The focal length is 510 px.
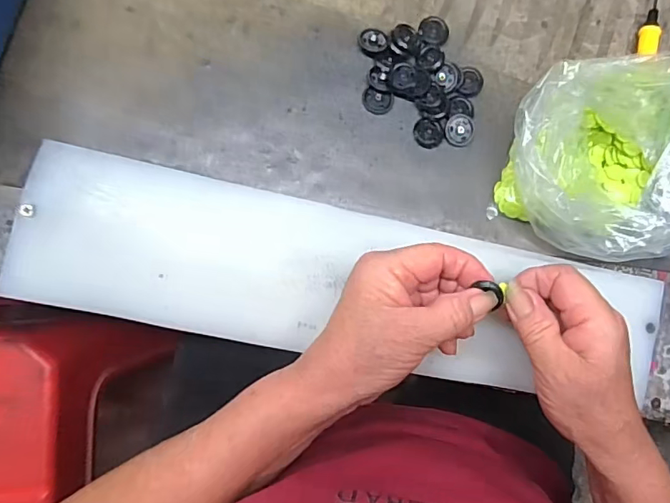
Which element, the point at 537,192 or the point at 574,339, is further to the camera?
the point at 537,192

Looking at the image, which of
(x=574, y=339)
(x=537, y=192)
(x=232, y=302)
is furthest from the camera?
(x=232, y=302)

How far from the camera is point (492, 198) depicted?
0.34 meters

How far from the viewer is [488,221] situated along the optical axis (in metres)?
0.34

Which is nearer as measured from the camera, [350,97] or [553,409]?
[553,409]

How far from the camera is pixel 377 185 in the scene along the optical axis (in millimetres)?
341

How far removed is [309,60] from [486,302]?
0.650ft

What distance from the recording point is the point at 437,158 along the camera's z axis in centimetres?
34.2

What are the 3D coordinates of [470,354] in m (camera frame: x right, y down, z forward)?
(0.090, 0.068, 0.320)

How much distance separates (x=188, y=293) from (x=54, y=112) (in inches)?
5.18

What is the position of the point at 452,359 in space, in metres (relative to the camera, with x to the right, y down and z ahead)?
(0.077, 0.070, 0.318)

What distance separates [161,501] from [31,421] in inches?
11.39

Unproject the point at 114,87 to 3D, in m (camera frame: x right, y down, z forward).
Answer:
(-0.127, -0.097, 0.348)

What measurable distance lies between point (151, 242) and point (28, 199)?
6.9cm

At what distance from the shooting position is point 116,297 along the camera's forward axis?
0.33 m

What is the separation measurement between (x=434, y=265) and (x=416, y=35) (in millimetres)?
168

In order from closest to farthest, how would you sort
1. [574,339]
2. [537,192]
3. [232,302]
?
1. [574,339]
2. [537,192]
3. [232,302]

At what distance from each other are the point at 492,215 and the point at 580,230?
0.06 metres

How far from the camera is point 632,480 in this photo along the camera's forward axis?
23.7 centimetres

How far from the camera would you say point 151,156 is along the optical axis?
0.34m

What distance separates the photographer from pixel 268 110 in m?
0.35

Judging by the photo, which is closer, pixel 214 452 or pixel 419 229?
pixel 214 452

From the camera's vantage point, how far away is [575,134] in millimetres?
304
